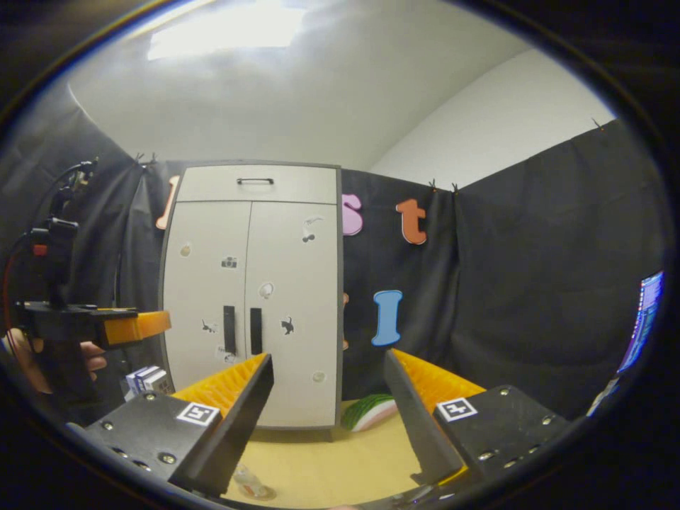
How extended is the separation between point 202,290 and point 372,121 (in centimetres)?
240.1

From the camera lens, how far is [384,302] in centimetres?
112.8

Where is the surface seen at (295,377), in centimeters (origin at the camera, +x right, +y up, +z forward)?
(-12.5, -40.7, 57.2)

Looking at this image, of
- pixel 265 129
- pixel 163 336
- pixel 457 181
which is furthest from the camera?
pixel 265 129

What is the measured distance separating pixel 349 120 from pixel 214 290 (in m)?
2.315

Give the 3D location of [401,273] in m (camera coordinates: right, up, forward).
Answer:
(0.334, -0.113, 1.189)

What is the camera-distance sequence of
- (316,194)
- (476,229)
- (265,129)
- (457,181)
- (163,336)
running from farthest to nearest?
(265,129), (457,181), (476,229), (316,194), (163,336)

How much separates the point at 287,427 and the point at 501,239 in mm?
1390

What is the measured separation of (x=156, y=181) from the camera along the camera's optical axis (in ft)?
2.521

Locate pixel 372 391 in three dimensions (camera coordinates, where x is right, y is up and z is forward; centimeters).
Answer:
(19.2, -84.8, 104.0)

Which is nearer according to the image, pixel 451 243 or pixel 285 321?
pixel 285 321

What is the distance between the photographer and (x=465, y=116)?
1.399m

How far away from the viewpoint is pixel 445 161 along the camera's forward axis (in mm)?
1642

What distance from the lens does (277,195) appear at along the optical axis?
663 mm

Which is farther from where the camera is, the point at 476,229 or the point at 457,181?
the point at 457,181

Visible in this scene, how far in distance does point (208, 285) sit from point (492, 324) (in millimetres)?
1305

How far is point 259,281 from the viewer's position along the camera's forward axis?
23.46 inches

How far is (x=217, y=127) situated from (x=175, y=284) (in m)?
2.309

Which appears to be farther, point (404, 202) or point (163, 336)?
point (404, 202)

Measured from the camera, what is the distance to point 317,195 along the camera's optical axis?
701 mm

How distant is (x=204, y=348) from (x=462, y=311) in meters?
1.320

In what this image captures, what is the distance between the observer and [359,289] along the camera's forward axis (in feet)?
3.601

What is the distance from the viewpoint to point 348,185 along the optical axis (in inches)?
46.53
